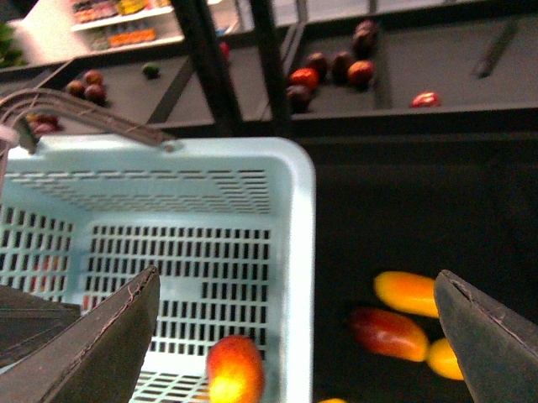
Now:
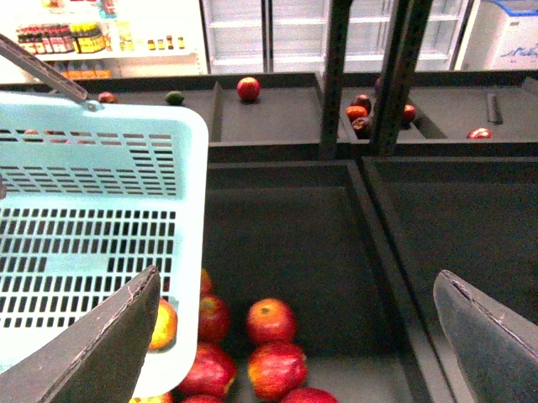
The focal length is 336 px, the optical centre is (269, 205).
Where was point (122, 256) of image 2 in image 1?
[215, 281]
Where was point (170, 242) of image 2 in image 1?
[265, 266]
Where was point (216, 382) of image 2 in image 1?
out of view
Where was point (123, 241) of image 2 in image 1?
[215, 264]
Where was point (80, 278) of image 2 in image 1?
[176, 303]
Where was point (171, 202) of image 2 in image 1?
[264, 220]
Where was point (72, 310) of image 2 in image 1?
[172, 336]
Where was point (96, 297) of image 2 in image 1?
[192, 324]
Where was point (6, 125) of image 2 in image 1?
[87, 167]
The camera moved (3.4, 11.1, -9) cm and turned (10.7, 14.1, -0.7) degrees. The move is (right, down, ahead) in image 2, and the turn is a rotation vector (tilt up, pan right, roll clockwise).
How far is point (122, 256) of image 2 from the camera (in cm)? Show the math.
Same point in image 1: (215, 281)
Lens distortion: small
With the camera's turn undone = (215, 281) rotated by (-10.7, -14.1, 0.7) degrees = (116, 359)
Shift in y = 359 - 256 = 103 px
Pixels from centre = 359 - 205 = 154 px
Depth = (focal length × move down - pixels from centre × move ahead) / shift = (336 × 11.1 - 154 × (-9)) / 103 = (3729.6 - (-1386)) / 103 = 5115.6 / 103 = 49.7 cm
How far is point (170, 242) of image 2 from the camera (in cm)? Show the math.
Same point in image 1: (265, 266)
Lens distortion: small
With the camera's turn undone = (265, 266) rotated by (-10.7, -14.1, 0.7) degrees = (176, 337)
Shift in y = 337 - 242 = 95 px
Pixels from centre = 337 - 205 = 132 px
Depth = (focal length × move down - pixels from centre × move ahead) / shift = (336 × 11.1 - 132 × (-9)) / 95 = (3729.6 - (-1188)) / 95 = 4917.6 / 95 = 51.8 cm
